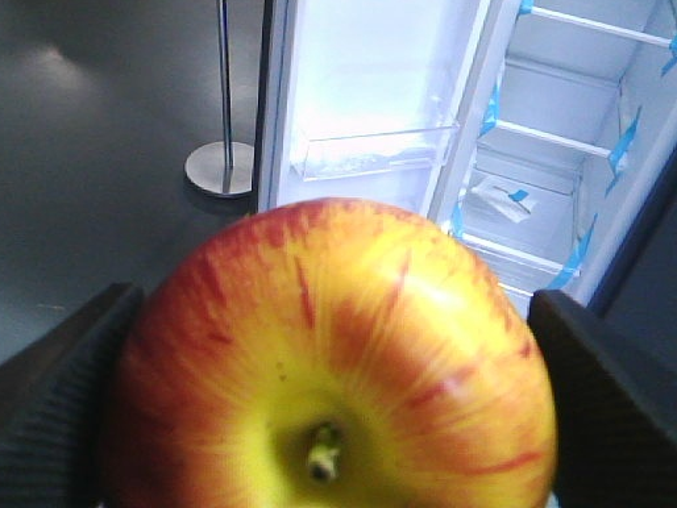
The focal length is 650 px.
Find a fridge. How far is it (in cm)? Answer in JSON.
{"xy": [494, 50], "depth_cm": 117.1}
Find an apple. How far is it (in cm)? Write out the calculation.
Location: (331, 357)
Opposite edges: (121, 353), (540, 353)
Size in the image = 540 - 121 = 419 px
Real size ≈ 6.2 cm
Distance = focal length · real size / size in the image = 650 · 6.2 / 419 = 9.6 cm
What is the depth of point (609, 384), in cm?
8.6
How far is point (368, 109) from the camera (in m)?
1.096
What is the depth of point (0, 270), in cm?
171.3
